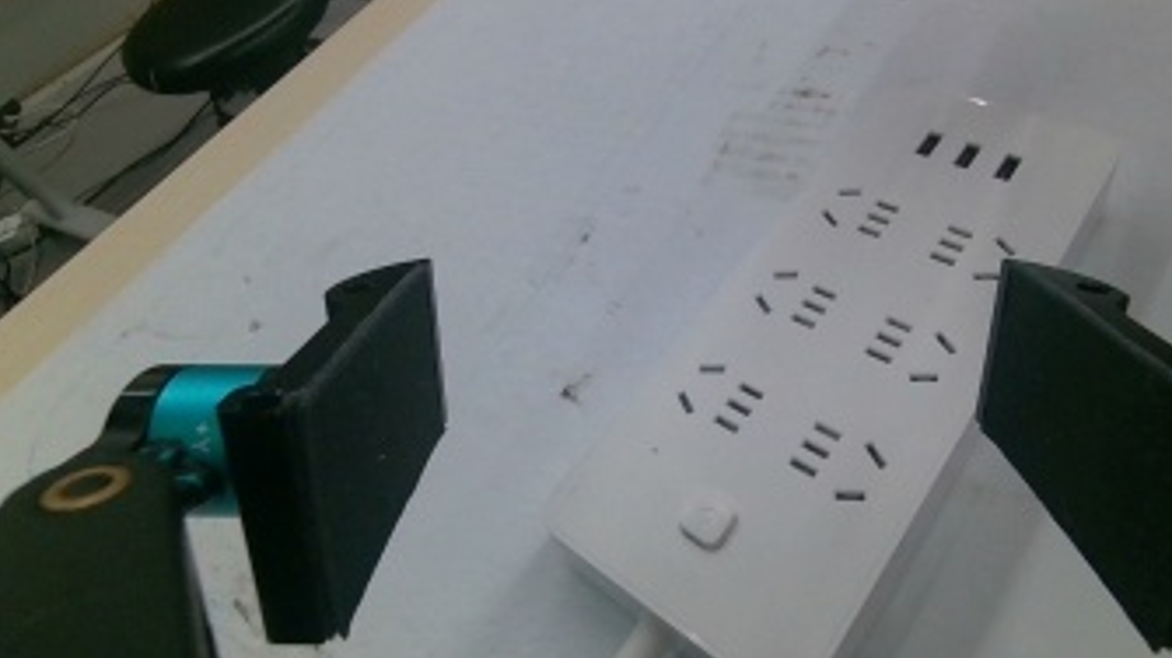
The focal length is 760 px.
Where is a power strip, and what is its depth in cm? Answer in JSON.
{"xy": [743, 505], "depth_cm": 20.2}
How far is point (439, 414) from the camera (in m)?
0.106
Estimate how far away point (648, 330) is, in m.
0.283
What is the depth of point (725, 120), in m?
0.350
